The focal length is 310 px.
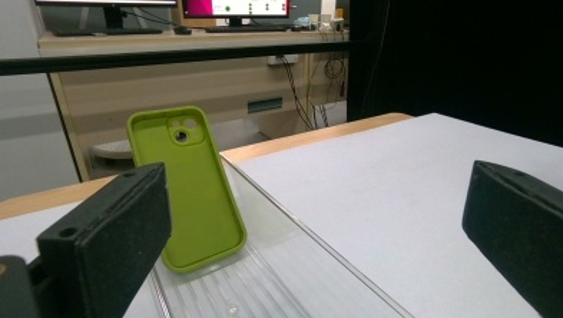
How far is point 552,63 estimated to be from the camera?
937 millimetres

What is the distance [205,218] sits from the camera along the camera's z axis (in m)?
0.287

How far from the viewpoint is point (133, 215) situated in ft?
0.236

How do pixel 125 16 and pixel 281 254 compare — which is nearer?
pixel 281 254

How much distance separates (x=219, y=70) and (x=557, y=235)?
1538mm

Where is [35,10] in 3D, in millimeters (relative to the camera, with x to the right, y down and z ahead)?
(-992, -597, 1235)

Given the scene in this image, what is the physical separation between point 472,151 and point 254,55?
889 mm

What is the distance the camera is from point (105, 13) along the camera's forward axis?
5.127 ft

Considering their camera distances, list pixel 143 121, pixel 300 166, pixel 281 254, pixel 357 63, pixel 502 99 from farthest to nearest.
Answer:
pixel 357 63 → pixel 502 99 → pixel 300 166 → pixel 143 121 → pixel 281 254

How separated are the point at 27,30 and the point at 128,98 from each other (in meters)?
0.391

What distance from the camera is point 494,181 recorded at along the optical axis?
3.10 inches

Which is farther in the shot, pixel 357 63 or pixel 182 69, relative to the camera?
pixel 357 63

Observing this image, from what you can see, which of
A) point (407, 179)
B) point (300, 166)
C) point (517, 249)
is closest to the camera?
point (517, 249)

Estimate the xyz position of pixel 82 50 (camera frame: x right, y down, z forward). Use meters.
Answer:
(-0.749, -0.407, 1.155)

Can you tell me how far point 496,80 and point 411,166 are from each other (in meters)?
0.918

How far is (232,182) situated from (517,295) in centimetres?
26.1

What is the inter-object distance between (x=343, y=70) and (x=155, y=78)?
1.097 metres

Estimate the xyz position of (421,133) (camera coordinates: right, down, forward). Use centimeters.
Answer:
(26.6, -4.8, 58.6)

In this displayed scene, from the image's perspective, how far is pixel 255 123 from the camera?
248.7cm

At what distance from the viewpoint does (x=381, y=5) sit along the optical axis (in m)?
1.407

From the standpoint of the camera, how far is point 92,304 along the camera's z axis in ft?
0.189

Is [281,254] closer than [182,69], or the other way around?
[281,254]

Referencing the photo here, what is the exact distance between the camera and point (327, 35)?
1.746 m
